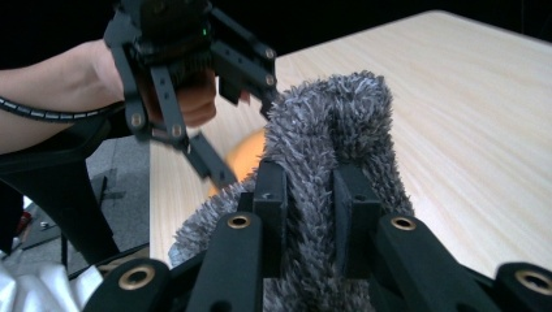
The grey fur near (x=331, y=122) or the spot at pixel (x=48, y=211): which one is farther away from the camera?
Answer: spot at pixel (x=48, y=211)
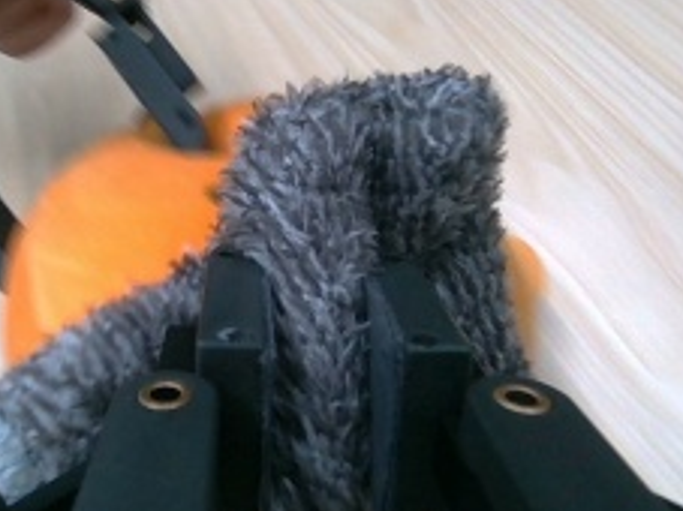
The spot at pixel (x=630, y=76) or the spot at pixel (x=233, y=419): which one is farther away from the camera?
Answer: spot at pixel (x=630, y=76)
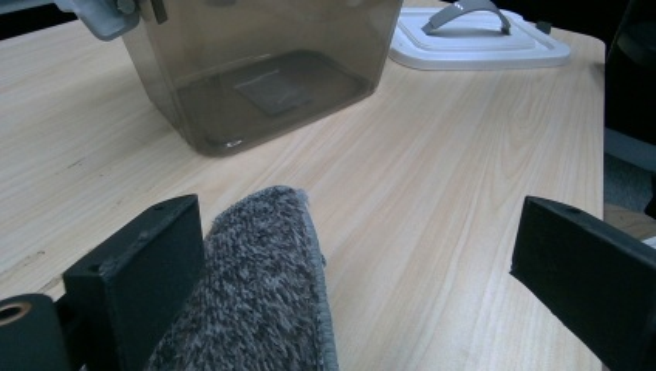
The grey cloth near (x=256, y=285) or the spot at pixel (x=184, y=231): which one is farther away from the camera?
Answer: grey cloth near (x=256, y=285)
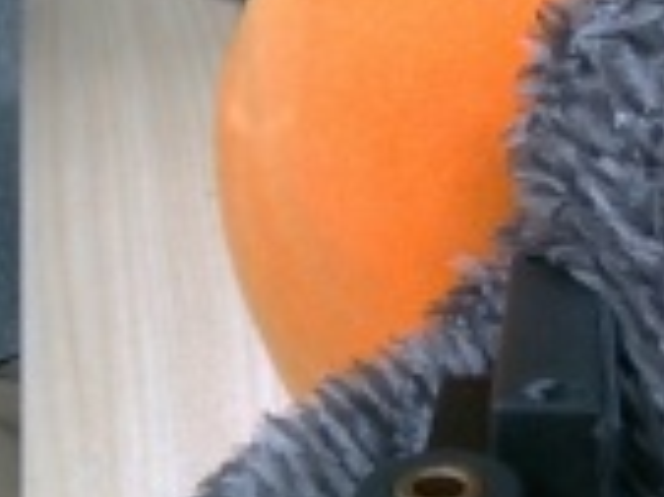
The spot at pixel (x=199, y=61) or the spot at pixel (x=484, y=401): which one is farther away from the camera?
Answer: spot at pixel (x=199, y=61)
